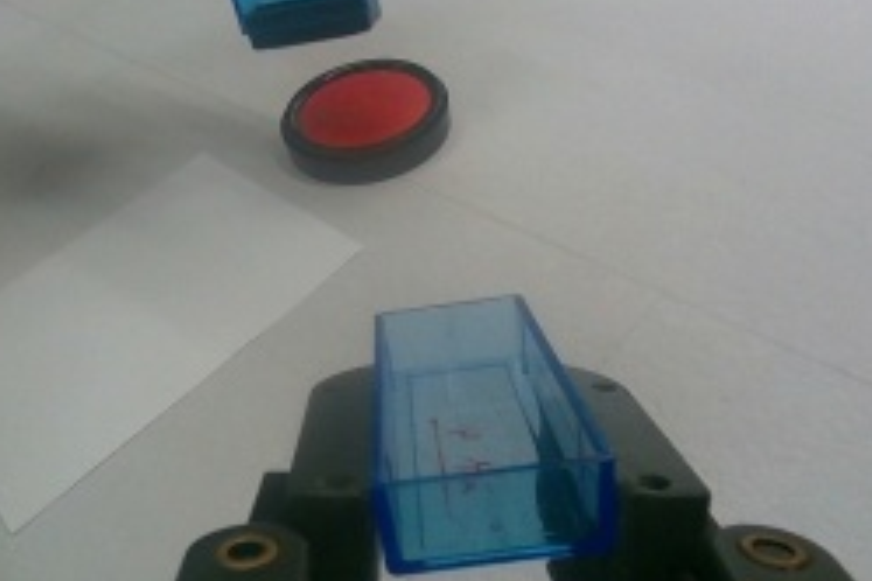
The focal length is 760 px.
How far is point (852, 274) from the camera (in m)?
0.23
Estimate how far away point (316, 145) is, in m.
0.30
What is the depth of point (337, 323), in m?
0.26
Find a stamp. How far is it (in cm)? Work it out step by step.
Position in the image: (302, 5)
Endpoints: (236, 8), (379, 8)
Size in the image = 379 - 236 = 143 px
Actual size: about 5.1 cm
Depth = focal length * actual size / size in the image = 760 * 5.1 / 143 = 27.1 cm
